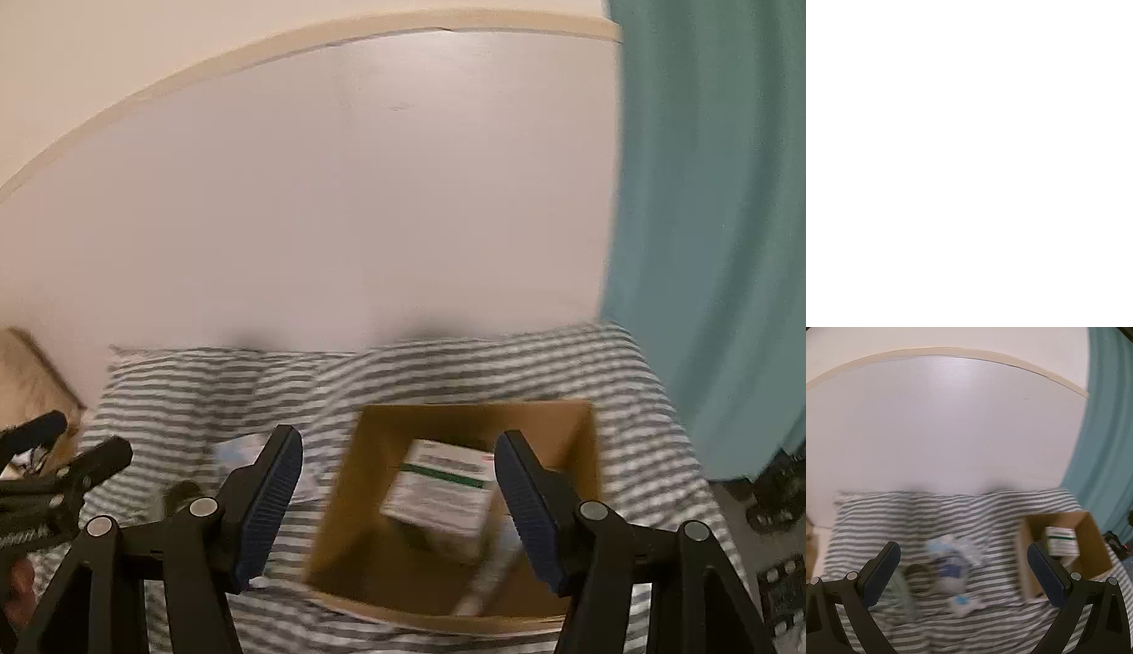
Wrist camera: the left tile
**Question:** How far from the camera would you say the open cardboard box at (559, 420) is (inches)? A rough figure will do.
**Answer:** ~12 inches

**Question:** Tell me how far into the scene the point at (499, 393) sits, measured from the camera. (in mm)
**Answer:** ~433 millimeters

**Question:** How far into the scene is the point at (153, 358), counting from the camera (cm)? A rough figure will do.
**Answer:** ~54 centimeters

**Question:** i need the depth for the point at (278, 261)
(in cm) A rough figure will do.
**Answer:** ~49 centimeters

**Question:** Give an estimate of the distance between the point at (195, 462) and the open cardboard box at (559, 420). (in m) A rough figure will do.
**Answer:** ~0.45 meters

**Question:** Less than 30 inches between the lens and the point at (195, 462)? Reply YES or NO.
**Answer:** YES

